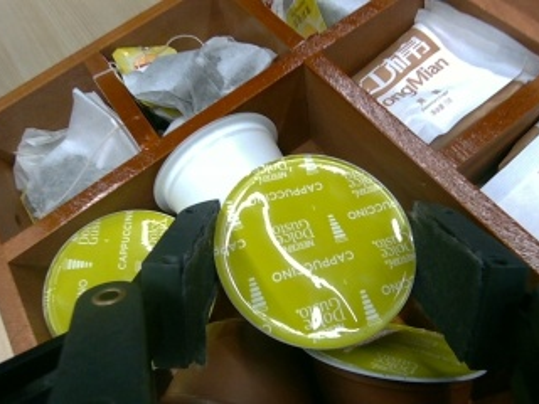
**Question:** Not the length, the width: how wide is the glossy yellow-green foil lid at column 315, row 261?
**Answer:** About 4.6 centimetres

**Question:** Length of the straight line joining the glossy yellow-green foil lid at column 315, row 261 and the white cup at column 231, row 147?
**Answer:** About 5.5 centimetres

**Question:** How far from the camera would you say the white cup is?
**Answer:** About 12.1 centimetres

**Question:** Depth of the glossy yellow-green foil lid at column 315, row 261 from the viewer?
**Answer:** About 8.2 centimetres

